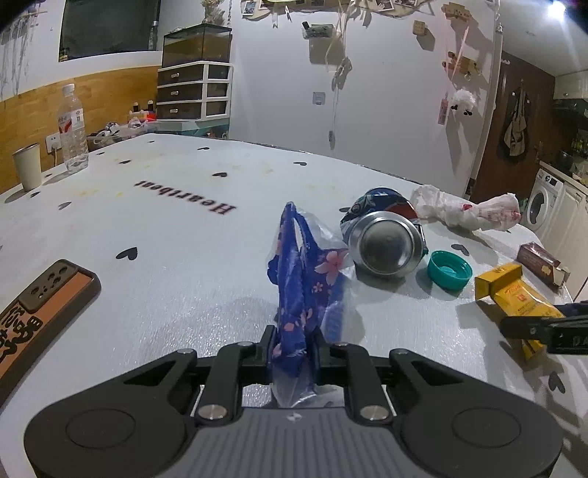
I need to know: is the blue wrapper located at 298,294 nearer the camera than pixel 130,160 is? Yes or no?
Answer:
Yes.
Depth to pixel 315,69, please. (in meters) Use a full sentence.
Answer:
From where the picture was taken, pixel 315,69 is about 0.915m away.
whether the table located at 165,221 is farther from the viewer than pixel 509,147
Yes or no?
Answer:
No.
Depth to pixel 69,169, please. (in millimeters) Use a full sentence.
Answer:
The z-distance from the camera to pixel 69,169 is 465mm.
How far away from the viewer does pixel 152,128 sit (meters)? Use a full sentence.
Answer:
Seen from the camera, pixel 152,128 lies at a depth of 1.061m.
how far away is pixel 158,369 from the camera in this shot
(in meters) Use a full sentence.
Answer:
Measured from the camera, pixel 158,369 is 0.082m away.
